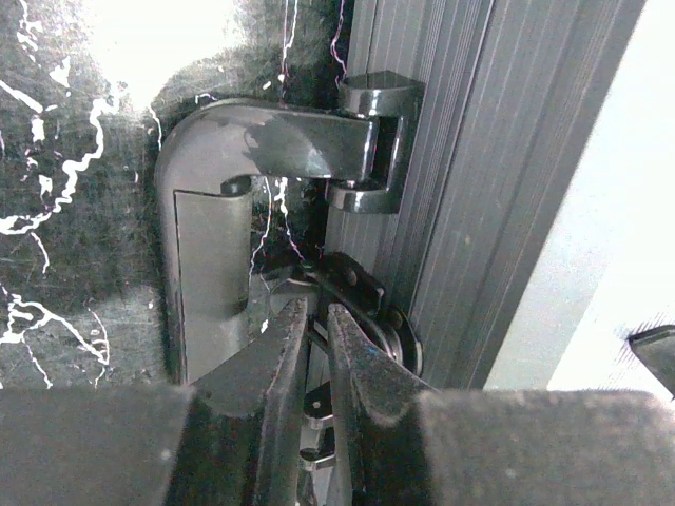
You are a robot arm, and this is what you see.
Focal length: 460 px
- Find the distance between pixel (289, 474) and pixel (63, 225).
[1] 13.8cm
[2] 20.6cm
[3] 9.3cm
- 3
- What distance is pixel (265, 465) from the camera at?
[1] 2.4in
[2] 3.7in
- 1
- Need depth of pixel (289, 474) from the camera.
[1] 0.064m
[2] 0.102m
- 2
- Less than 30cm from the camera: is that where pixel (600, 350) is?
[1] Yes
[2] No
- 1
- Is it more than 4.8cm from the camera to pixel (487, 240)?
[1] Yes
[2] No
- 1
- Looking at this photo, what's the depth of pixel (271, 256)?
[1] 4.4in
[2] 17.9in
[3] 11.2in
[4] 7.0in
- 4
